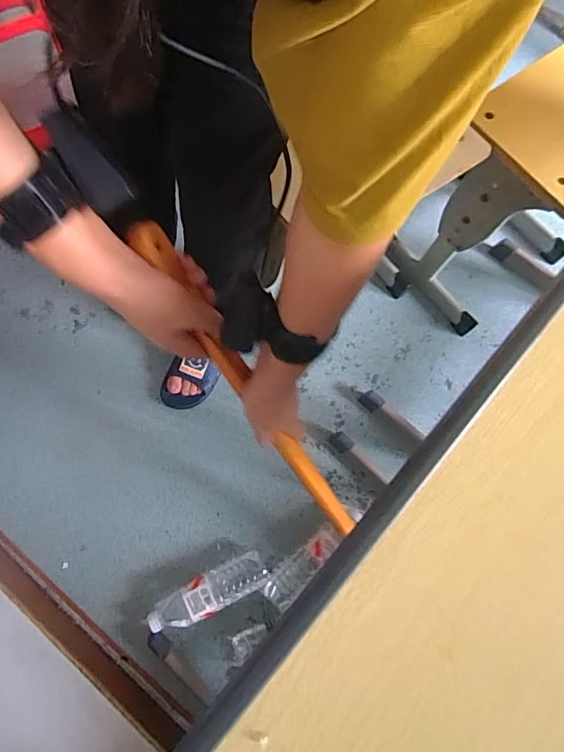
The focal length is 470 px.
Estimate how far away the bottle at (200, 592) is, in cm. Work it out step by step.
Edges: (147, 626), (266, 563)
True size ≈ 23.8 cm
Size in the image = sqrt((266 - 147)^2 + (626 - 563)^2) = 135 px
Distance from the camera = focal length * true size / size in the image = 470 * 23.8 / 135 = 82.9 cm
